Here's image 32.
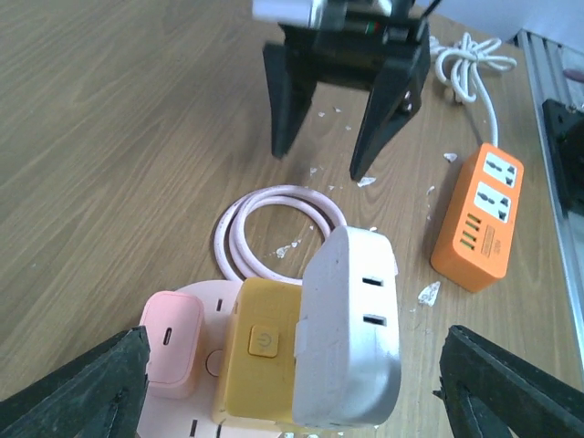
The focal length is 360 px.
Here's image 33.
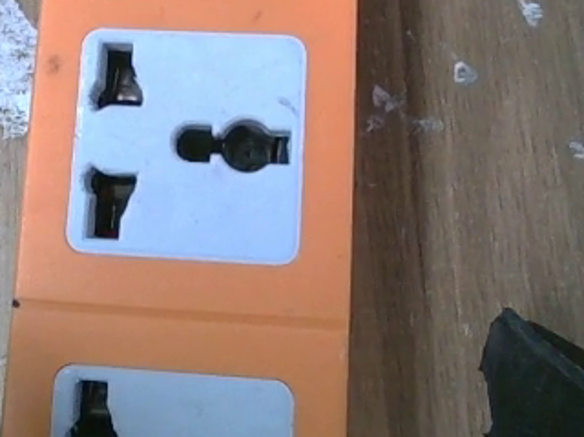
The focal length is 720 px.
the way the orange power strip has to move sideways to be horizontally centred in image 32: left.
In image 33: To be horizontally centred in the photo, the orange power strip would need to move right.
